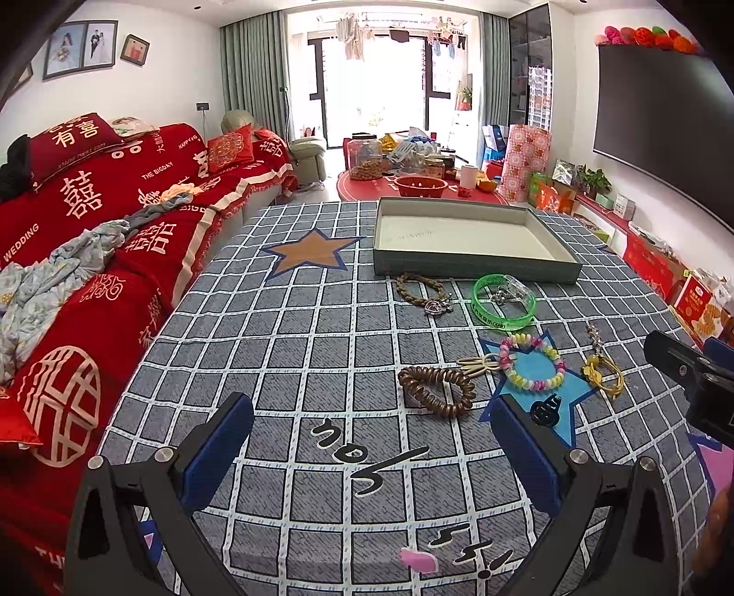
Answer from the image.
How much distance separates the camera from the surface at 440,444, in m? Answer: ~0.18 meters
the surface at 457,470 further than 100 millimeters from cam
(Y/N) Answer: Y
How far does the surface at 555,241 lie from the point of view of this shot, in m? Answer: ~0.38 meters
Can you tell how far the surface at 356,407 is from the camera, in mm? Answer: ~209 millimeters
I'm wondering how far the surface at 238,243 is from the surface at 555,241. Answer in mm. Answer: ~530 millimeters
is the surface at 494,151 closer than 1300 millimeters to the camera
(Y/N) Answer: N
